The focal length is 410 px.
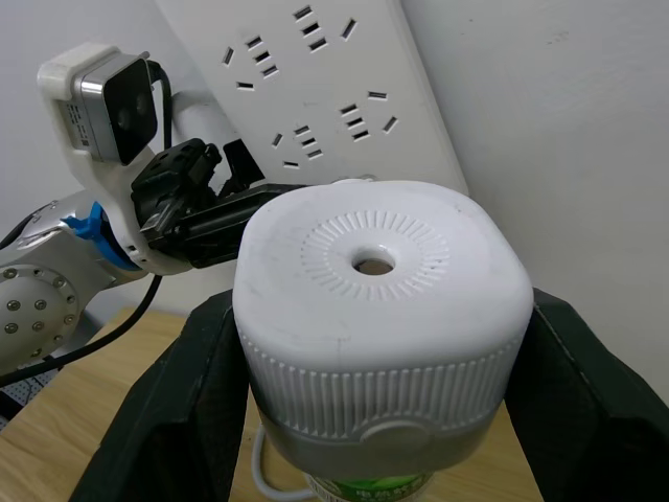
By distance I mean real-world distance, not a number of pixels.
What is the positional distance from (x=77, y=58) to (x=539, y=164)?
21.6 centimetres

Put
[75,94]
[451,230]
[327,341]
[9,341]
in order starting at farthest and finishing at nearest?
[9,341]
[75,94]
[451,230]
[327,341]

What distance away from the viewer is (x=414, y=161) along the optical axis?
0.185m

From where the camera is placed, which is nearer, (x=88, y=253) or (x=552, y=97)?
(x=552, y=97)

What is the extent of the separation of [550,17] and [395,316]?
16.4 cm

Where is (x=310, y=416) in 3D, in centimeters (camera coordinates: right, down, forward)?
(-0.4, 2.8, 6.9)

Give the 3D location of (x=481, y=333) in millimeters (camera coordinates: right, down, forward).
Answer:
(23, 13, 65)

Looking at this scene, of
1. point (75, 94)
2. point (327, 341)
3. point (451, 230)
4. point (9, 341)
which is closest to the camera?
point (327, 341)

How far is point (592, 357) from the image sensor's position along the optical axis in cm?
6.5

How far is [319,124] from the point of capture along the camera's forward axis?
0.590 ft

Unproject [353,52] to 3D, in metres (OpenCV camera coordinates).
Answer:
(0.007, -0.078, 0.157)

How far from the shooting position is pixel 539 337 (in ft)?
0.243

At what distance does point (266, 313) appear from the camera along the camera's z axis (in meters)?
0.068

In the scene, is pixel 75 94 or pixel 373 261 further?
pixel 75 94

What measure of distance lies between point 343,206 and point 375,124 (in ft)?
0.299

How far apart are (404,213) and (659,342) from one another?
0.245m

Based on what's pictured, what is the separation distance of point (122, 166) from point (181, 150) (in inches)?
1.23

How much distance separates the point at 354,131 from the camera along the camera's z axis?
178 mm

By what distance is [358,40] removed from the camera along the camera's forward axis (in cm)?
15.4

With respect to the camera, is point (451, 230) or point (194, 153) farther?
point (194, 153)

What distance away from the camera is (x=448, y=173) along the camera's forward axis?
18.8 cm

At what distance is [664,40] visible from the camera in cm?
15.3

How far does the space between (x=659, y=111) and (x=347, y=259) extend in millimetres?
170
